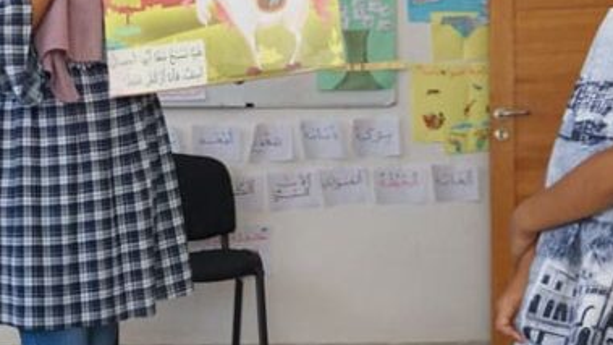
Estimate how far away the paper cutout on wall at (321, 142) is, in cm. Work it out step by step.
Opposite edges: (301, 140), (348, 140)
Real size ≈ 18.8 cm
Apparent size = 348 - 301 = 47 px
Focal length ≈ 1000 px
Distance from the camera = focal length × real size / apparent size = 1000 × 18.8 / 47 = 400.0 cm
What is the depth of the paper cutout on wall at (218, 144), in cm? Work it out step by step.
Opposite edges: (191, 144), (246, 144)
Real size ≈ 21.6 cm
Apparent size = 246 - 191 = 55 px
Distance from the camera = focal length × real size / apparent size = 1000 × 21.6 / 55 = 392.7 cm
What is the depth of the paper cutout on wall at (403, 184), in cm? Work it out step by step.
Opposite edges: (373, 184), (432, 184)
Real size ≈ 24.0 cm
Apparent size = 432 - 373 = 59 px
Distance from the camera = focal length × real size / apparent size = 1000 × 24.0 / 59 = 406.8 cm
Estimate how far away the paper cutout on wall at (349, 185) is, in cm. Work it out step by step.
Opposite edges: (319, 185), (372, 185)
Real size ≈ 21.0 cm
Apparent size = 372 - 319 = 53 px
Distance from the camera = focal length × real size / apparent size = 1000 × 21.0 / 53 = 396.2 cm
